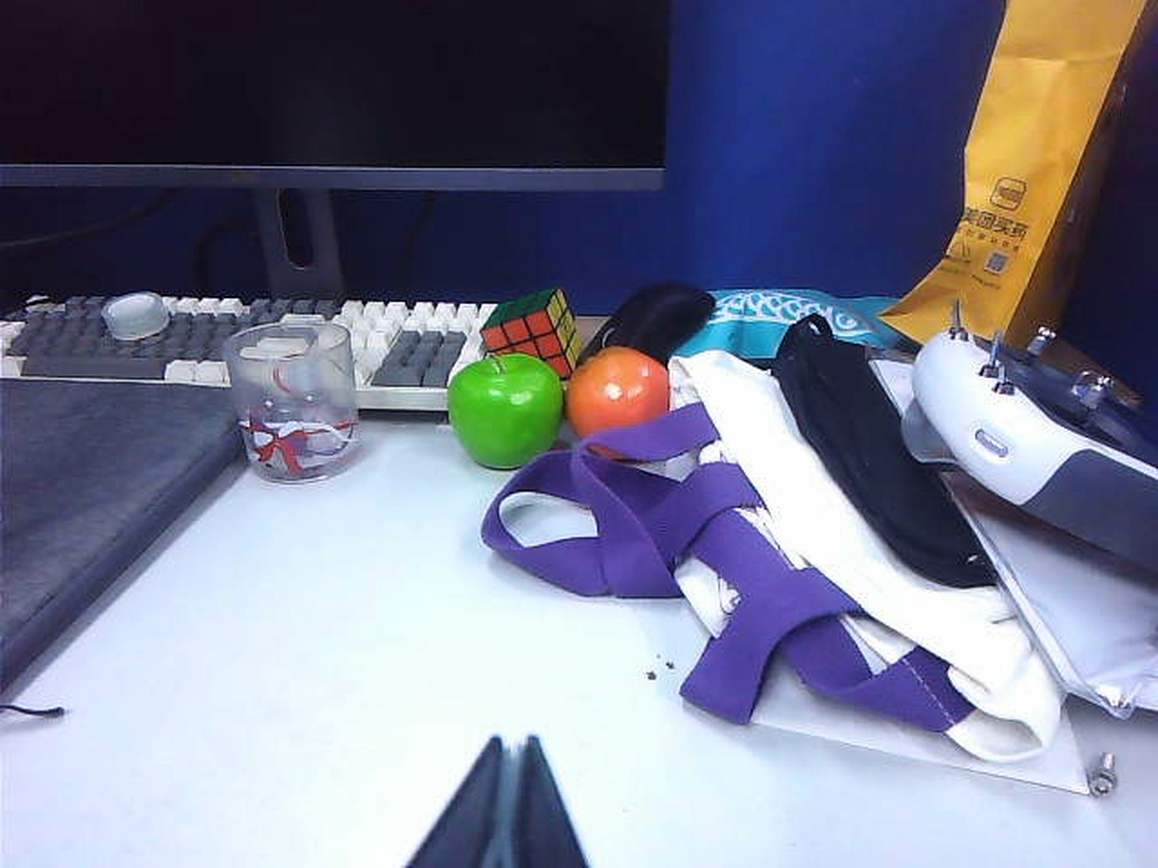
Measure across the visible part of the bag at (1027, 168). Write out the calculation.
True size ≈ 10.3 cm
Edge pixels: (966, 144), (1096, 196)
Size in the image = √((1096 - 966)² + (196 - 144)²) = 140 px
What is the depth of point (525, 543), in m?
0.477
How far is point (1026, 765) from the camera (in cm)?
33.5
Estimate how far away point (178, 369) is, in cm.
62.8
